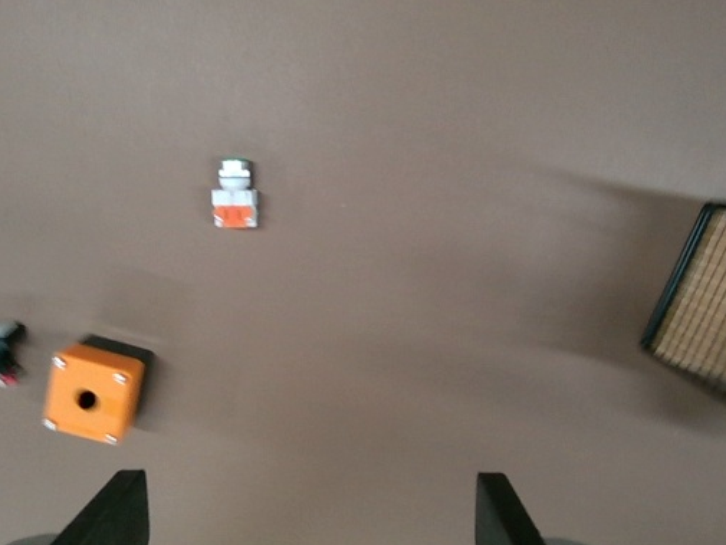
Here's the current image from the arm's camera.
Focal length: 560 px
From the look of it, point [647, 229] is 22 inches from the camera.
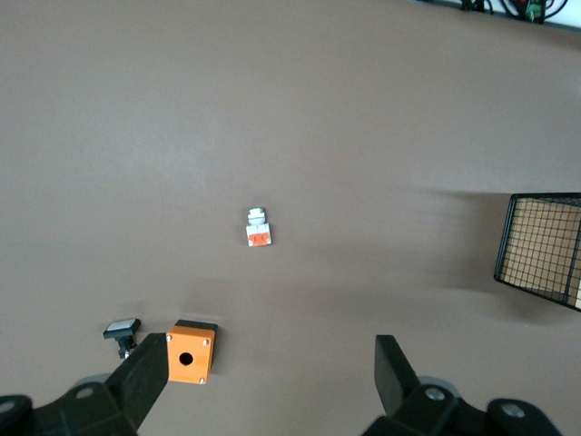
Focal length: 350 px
From the look of it, point [205, 53] is 23 inches from the camera.
